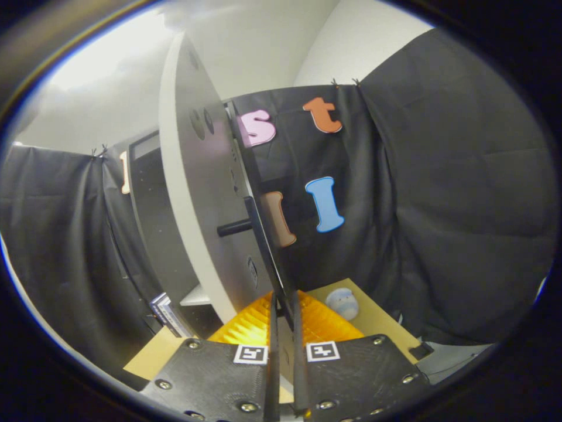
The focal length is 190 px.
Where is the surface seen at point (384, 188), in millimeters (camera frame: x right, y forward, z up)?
(614, 1015, 159)

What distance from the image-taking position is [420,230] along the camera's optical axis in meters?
0.867

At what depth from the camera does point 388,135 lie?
36.73 inches

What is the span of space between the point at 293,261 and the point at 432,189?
0.868 m

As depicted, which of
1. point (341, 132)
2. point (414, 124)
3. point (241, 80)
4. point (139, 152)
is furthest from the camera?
point (241, 80)

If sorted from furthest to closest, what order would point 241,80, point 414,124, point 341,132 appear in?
point 241,80, point 341,132, point 414,124

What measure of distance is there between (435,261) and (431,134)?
0.767 meters

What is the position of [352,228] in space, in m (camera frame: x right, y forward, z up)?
(0.395, 1.012, -0.112)

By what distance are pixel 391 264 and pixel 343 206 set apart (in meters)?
0.580

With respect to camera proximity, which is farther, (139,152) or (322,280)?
(322,280)

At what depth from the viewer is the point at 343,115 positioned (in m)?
0.991

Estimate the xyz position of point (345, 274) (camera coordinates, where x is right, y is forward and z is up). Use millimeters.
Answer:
(380, 1028, -422)

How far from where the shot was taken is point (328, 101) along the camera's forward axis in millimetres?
984

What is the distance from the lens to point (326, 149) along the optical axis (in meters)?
0.994

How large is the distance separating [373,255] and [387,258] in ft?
0.425

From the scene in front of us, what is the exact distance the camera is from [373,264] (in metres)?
1.039

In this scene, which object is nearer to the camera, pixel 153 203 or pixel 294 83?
pixel 153 203

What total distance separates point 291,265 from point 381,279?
0.643 meters

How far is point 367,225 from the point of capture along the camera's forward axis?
1014mm

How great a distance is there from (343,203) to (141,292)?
138.5 centimetres

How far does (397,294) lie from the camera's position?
3.519ft

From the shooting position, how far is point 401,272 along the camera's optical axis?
106.0cm

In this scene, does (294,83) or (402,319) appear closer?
(402,319)
